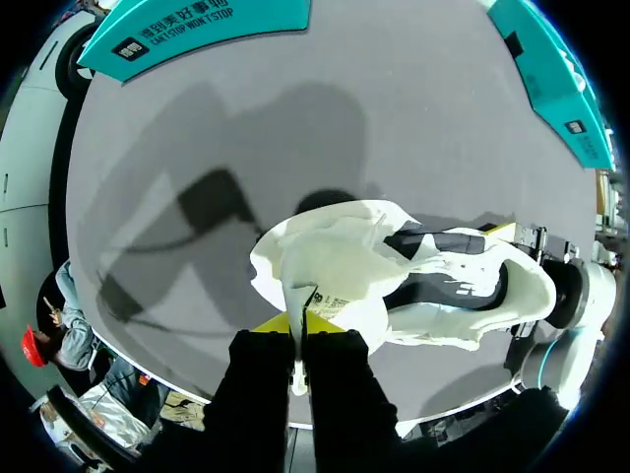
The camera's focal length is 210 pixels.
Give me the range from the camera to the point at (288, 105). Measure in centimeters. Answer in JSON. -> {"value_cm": 19.0}
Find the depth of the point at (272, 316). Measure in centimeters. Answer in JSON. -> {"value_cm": 22.9}
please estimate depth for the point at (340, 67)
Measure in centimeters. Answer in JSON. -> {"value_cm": 17.6}
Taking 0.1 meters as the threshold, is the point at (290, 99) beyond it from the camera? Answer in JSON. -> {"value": true}
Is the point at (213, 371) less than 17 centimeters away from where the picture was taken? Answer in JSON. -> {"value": false}
